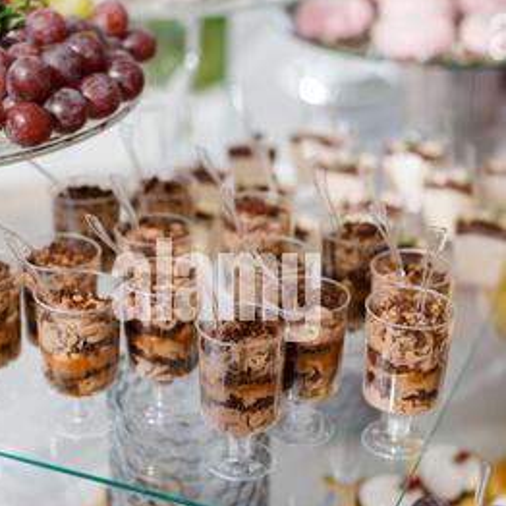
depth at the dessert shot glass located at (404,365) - 0.947 metres.
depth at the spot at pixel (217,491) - 0.957 metres.
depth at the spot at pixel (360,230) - 1.074 metres.
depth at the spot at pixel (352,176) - 1.307 metres.
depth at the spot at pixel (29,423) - 1.009 metres.
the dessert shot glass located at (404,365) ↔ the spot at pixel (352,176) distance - 0.381 metres.
